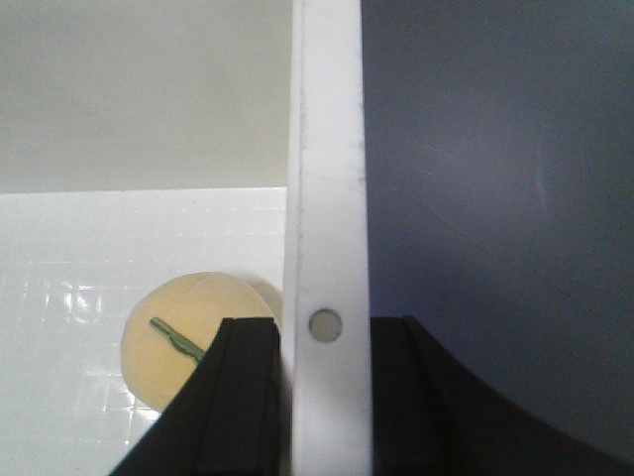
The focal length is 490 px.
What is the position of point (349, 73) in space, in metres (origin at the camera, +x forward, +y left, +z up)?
(0.101, -0.007, 0.030)

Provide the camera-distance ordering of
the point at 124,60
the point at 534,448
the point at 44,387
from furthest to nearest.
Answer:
the point at 44,387, the point at 124,60, the point at 534,448

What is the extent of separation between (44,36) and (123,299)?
0.187 m

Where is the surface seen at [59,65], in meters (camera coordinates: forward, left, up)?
(0.223, 0.115, 0.068)

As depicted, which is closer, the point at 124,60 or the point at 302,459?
the point at 302,459

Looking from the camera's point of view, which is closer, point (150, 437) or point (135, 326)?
point (150, 437)

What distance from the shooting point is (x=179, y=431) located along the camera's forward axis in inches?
2.95

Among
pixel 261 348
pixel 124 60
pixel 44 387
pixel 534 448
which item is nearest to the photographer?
pixel 534 448

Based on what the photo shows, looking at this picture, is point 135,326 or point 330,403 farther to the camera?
point 135,326

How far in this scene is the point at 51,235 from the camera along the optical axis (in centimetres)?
37.3

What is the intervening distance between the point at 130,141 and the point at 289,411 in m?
0.245

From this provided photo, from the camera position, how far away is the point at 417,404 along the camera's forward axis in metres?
0.080

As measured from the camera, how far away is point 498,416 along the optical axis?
0.074 metres

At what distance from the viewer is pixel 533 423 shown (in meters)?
0.073

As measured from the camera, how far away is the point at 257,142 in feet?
0.937

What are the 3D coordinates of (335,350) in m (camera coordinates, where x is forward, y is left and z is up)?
(0.080, -0.003, -0.022)

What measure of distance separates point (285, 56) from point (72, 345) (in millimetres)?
248

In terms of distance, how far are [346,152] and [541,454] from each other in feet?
0.192

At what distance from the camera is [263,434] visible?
7.4cm

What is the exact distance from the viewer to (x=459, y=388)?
0.268ft

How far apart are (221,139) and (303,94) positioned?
193mm

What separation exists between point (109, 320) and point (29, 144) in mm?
124

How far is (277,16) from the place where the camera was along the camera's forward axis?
180 mm
